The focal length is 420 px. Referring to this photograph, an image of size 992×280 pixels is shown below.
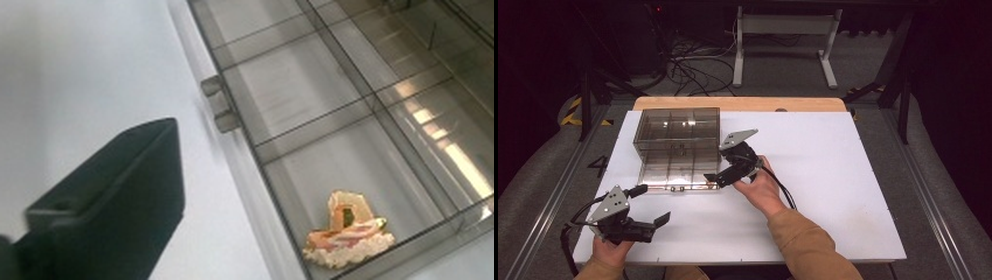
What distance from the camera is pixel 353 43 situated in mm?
246

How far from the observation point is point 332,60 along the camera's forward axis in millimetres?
242

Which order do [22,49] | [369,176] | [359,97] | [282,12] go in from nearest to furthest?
1. [369,176]
2. [359,97]
3. [282,12]
4. [22,49]

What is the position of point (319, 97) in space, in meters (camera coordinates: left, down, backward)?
(-0.041, -0.024, -0.230)

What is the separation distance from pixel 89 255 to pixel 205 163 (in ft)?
0.509

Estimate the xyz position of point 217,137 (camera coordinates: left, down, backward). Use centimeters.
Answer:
(1.5, -0.1, -22.9)

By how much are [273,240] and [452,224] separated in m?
0.078

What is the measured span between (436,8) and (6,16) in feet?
0.968

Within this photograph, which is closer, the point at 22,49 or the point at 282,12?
the point at 282,12

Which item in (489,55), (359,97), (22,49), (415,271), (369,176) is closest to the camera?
(489,55)

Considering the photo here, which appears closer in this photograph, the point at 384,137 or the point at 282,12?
the point at 384,137

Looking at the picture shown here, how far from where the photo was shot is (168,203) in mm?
93

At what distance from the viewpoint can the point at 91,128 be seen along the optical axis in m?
0.249

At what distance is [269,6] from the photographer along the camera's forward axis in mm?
278

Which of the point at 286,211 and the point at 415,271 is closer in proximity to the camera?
the point at 415,271

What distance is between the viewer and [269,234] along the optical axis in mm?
195

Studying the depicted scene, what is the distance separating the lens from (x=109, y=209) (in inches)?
2.77

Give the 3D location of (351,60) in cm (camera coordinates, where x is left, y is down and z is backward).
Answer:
(-6.2, -4.6, -23.9)

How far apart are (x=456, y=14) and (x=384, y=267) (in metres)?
0.107

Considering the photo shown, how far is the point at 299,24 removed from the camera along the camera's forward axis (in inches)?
10.37

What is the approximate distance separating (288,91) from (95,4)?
0.165 meters

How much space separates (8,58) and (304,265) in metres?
0.244

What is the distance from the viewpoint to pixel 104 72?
0.889ft
